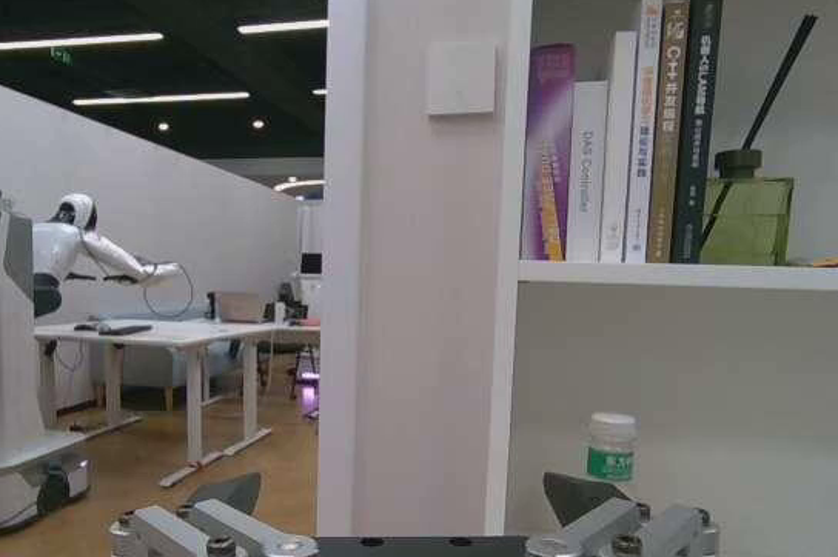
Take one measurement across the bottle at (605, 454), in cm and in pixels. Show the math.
Actual size: about 4.0 cm
Opposite edges: (588, 454), (634, 455)
Apparent size = sqrt((634 - 588)^2 + (455 - 454)^2) = 46 px
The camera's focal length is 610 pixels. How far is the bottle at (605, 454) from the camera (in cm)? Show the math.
Distance from the camera = focal length * actual size / apparent size = 610 * 4.0 / 46 = 53.0 cm
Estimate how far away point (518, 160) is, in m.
0.525
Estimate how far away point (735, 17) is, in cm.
68.2
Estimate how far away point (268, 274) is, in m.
6.746
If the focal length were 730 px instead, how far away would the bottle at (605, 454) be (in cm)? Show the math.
Distance from the camera = focal length * actual size / apparent size = 730 * 4.0 / 46 = 63.5 cm
